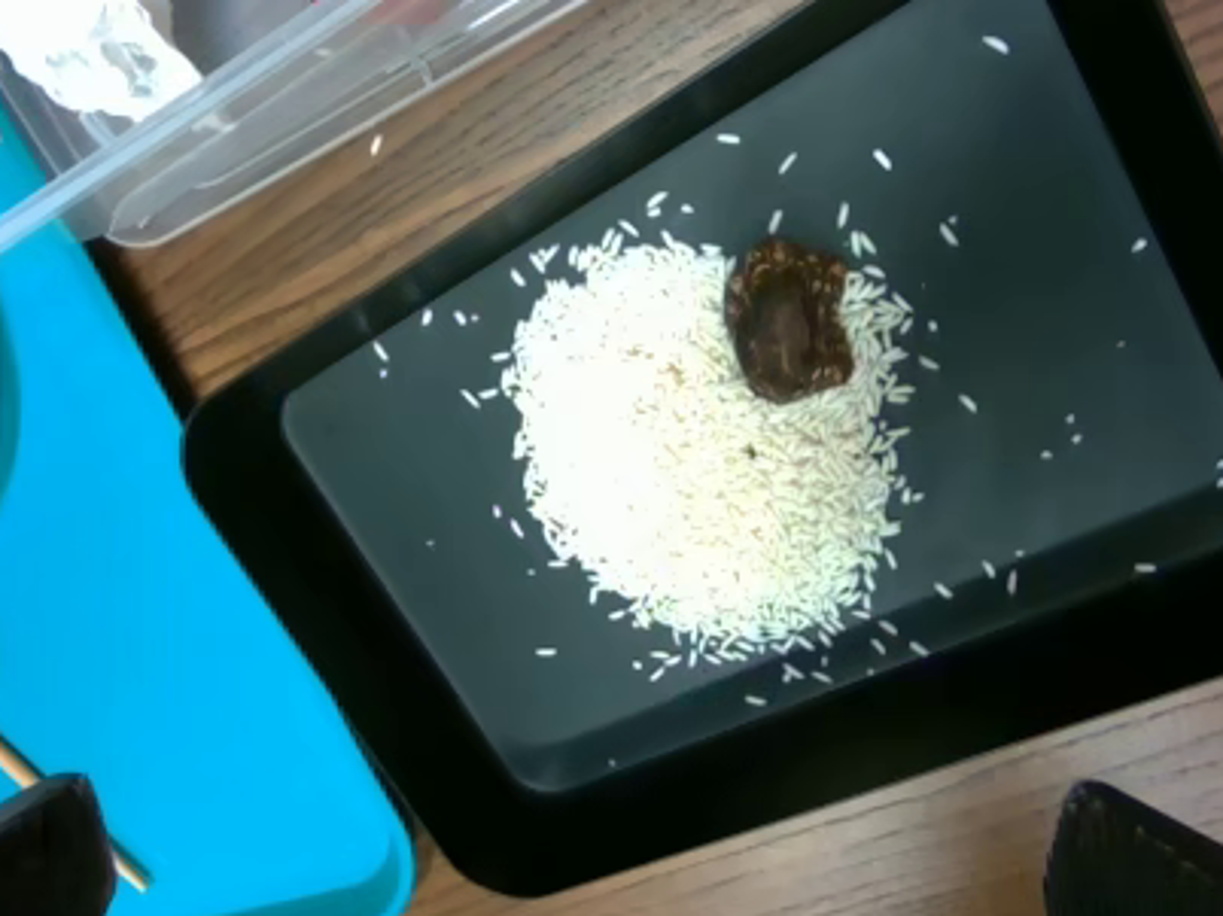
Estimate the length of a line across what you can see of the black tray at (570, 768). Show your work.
Actual size ≈ 19.4 cm
Opposite edges: (624, 126), (907, 775)
Size in pixels = √((907 - 624)² + (775 - 126)²) = 708 px
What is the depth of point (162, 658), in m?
0.371
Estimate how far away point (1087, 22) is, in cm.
22.6
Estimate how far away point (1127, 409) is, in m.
0.258
